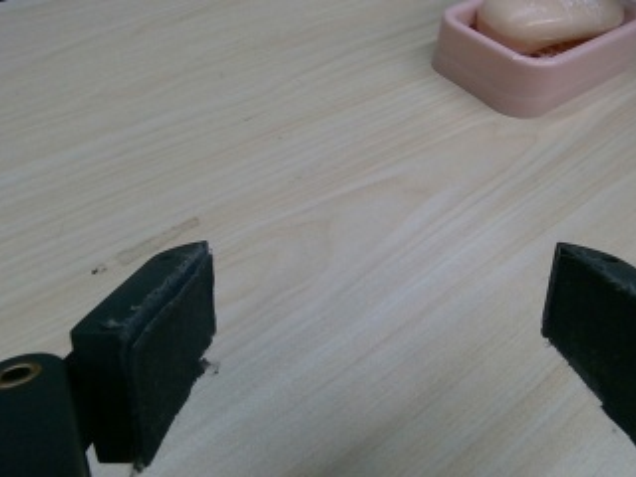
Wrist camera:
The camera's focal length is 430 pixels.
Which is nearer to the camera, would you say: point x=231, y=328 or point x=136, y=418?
point x=136, y=418
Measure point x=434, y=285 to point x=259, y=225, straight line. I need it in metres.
0.086
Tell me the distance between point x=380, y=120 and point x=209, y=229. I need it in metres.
0.119
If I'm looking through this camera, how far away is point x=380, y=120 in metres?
0.254
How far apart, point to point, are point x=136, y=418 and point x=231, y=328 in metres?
0.110
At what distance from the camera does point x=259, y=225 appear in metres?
0.209
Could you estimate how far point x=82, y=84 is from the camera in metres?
0.284
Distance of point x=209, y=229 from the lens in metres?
0.209
